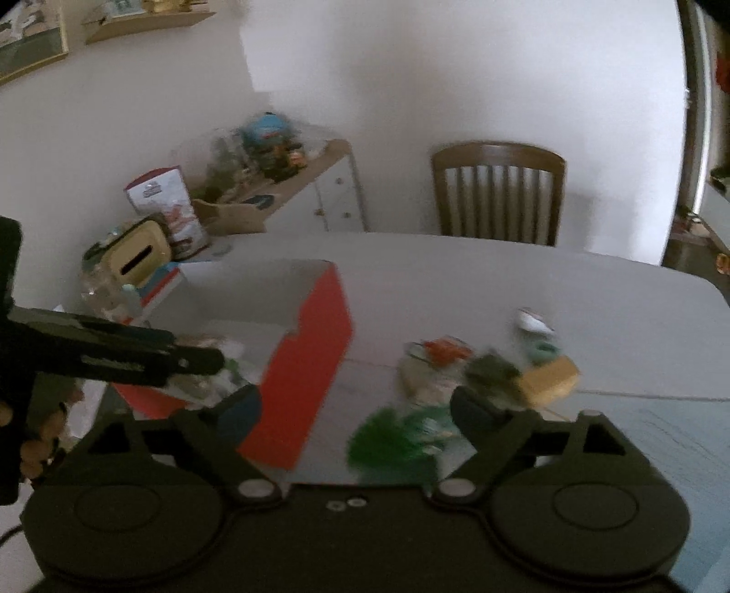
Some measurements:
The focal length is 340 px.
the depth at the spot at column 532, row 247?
The depth of the spot at column 532, row 247 is 50.5 centimeters.
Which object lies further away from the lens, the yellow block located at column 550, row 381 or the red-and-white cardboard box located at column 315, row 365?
Depth comparison of the yellow block located at column 550, row 381 and the red-and-white cardboard box located at column 315, row 365: the farther is the red-and-white cardboard box.
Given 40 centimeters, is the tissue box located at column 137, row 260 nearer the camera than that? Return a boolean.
false
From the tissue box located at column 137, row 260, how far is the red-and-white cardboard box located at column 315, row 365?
The tissue box located at column 137, row 260 and the red-and-white cardboard box located at column 315, row 365 are 53.3 centimeters apart.
